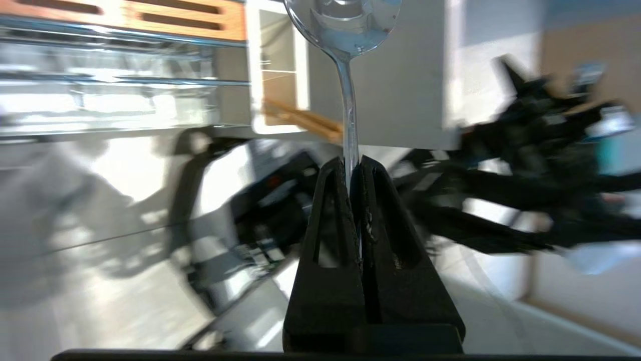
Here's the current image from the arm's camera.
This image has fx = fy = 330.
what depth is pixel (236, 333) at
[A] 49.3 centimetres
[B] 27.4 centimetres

A

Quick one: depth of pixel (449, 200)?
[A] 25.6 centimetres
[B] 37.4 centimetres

B

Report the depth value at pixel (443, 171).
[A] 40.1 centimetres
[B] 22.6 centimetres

A

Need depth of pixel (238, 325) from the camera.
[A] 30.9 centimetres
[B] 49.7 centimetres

B

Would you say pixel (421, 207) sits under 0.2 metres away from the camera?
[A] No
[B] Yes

A

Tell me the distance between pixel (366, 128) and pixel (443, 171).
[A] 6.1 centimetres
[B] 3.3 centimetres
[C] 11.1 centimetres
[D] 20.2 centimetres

C

